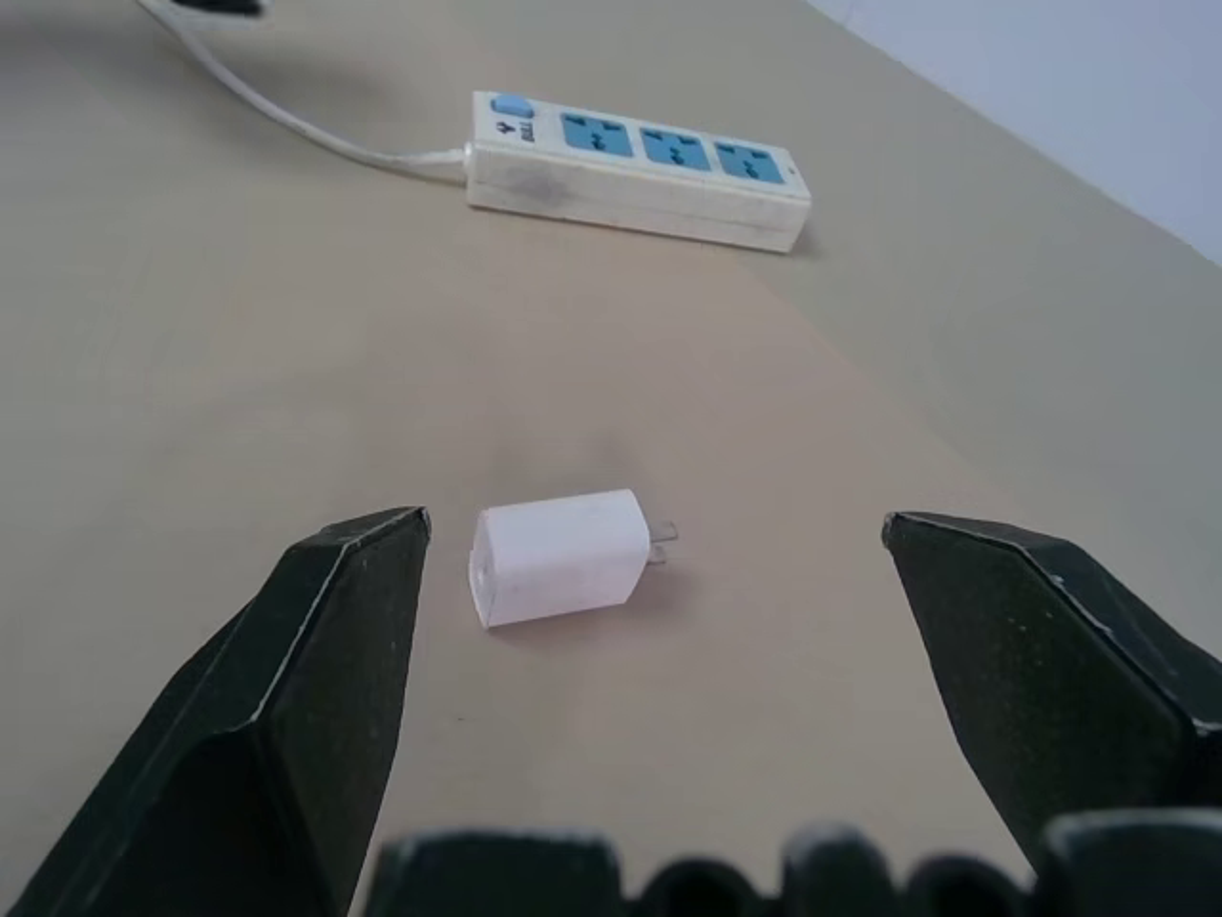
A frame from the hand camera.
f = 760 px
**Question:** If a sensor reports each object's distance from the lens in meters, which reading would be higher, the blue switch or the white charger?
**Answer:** The blue switch.

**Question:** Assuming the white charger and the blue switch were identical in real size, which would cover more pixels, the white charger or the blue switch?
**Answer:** The white charger.

